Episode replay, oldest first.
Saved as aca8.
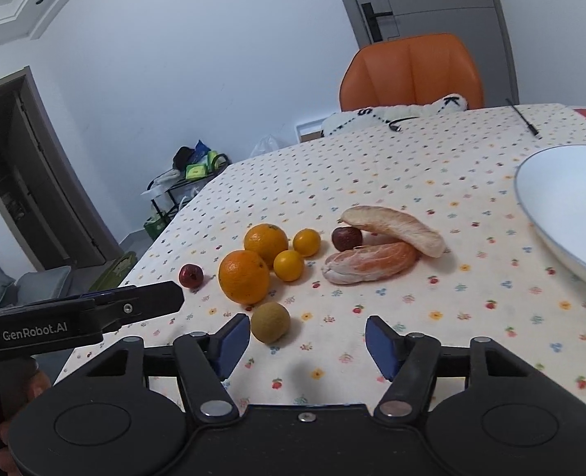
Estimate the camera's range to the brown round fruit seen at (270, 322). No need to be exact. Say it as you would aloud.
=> Nineteen centimetres
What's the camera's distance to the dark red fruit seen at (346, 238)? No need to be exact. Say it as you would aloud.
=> Twenty-four centimetres
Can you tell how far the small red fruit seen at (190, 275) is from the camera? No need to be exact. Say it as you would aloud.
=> Twenty-eight centimetres
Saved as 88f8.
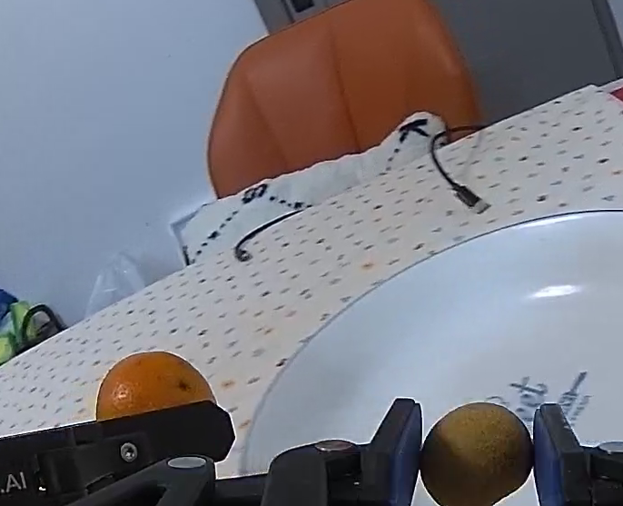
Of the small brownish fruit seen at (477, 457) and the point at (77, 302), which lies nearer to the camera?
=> The small brownish fruit seen at (477, 457)
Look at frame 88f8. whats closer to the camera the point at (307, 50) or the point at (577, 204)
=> The point at (577, 204)
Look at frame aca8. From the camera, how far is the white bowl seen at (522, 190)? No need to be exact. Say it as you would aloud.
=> Eighteen centimetres
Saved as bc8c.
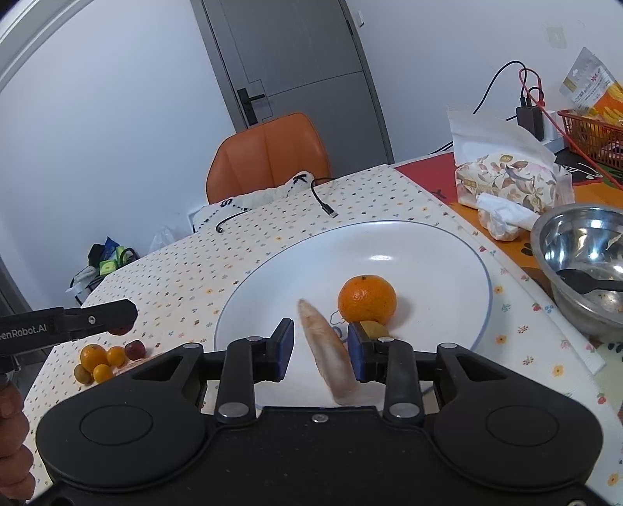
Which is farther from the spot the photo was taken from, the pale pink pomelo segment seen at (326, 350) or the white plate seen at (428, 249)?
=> The white plate
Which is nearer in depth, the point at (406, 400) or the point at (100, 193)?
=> The point at (406, 400)
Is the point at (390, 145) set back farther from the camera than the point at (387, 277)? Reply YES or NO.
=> YES
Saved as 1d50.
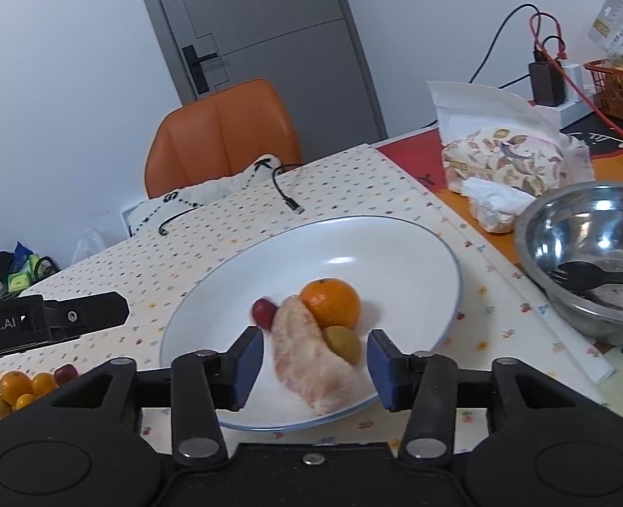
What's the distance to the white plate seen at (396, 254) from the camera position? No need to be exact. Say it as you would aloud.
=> Twenty-eight centimetres
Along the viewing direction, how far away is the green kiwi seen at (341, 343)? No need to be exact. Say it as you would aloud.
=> Twenty-two centimetres
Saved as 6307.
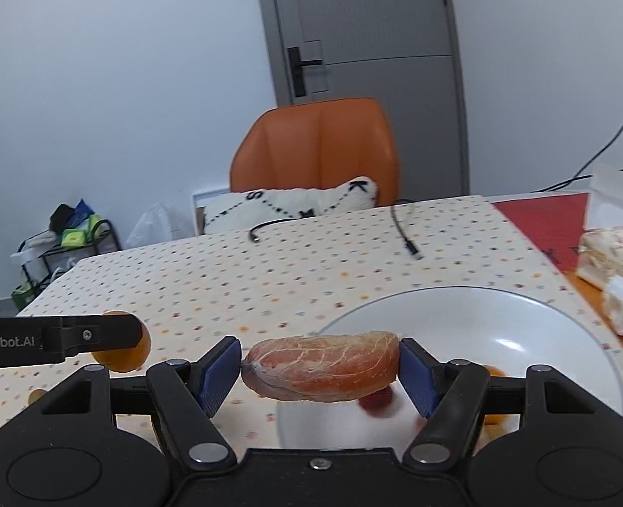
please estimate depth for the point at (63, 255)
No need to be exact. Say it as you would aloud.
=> One hundred seventy-one centimetres
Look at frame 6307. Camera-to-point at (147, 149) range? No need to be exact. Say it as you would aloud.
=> One hundred seventy centimetres
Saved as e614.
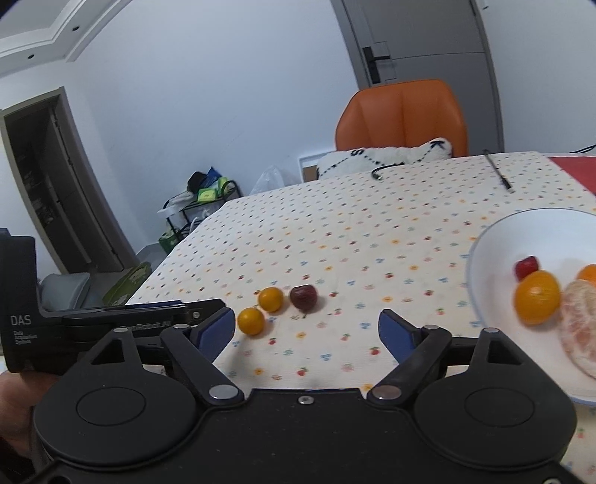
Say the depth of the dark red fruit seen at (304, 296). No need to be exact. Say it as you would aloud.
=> Twenty-four centimetres
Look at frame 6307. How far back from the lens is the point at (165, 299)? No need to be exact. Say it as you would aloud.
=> Forty-two centimetres
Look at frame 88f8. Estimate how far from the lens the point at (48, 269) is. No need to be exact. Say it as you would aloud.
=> Two hundred two centimetres
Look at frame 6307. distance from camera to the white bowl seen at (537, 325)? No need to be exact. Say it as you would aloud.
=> Twenty-three centimetres
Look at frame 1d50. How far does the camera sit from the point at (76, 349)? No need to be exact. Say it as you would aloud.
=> Thirty-six centimetres
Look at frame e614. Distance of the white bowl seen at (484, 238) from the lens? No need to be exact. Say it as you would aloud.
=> Twenty centimetres
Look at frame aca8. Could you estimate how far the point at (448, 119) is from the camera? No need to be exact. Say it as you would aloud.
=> Forty-five centimetres
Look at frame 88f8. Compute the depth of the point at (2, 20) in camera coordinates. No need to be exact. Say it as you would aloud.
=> One hundred seventy-five centimetres
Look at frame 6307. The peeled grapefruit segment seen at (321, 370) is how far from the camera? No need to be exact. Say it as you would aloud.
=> Thirteen centimetres
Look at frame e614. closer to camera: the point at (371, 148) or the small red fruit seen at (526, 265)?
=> The small red fruit seen at (526, 265)
